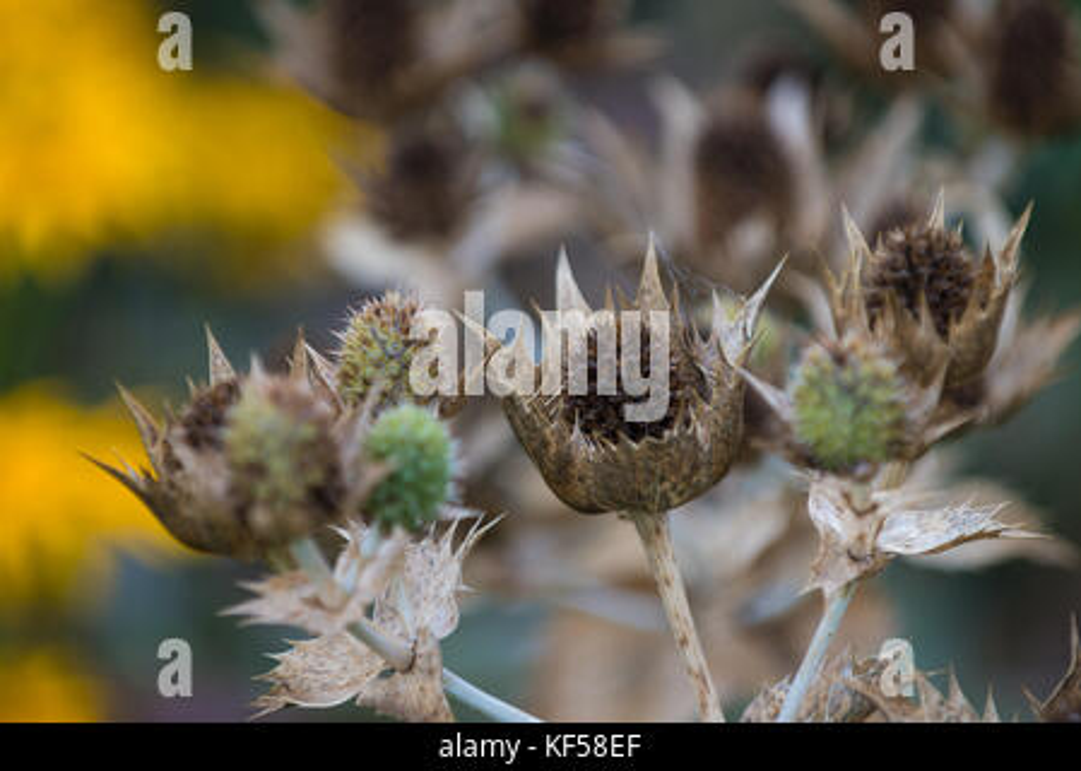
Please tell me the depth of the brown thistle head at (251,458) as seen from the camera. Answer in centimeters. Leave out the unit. 22.4
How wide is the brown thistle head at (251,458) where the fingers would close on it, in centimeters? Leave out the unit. 3.1
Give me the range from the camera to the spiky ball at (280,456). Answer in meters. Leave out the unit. 0.224
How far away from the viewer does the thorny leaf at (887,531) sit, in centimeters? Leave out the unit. 25.4
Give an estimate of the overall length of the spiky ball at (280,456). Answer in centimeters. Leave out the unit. 1.9
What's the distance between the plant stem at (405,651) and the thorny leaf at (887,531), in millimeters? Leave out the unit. 68
